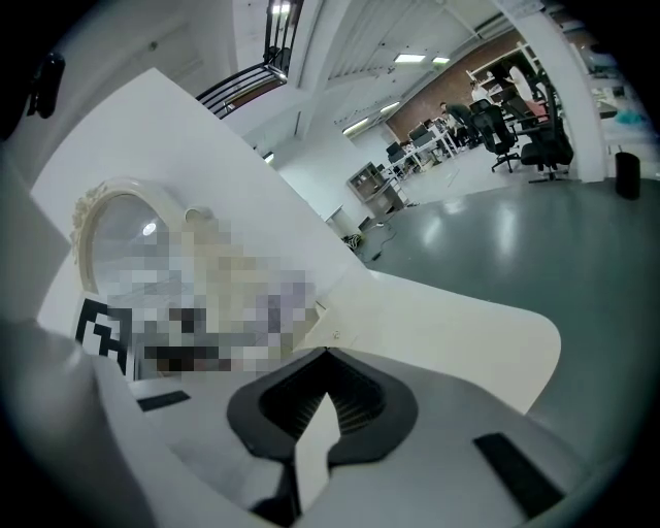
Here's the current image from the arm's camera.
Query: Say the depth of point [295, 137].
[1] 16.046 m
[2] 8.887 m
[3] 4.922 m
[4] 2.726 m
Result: 4
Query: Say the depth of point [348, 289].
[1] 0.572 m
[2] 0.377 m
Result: 2
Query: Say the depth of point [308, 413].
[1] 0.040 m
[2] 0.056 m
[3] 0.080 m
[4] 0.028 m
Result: 3
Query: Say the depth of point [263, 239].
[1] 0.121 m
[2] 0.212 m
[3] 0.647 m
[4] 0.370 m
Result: 4
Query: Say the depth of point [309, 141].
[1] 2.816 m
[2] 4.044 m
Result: 1
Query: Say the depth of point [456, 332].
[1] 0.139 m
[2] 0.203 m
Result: 1
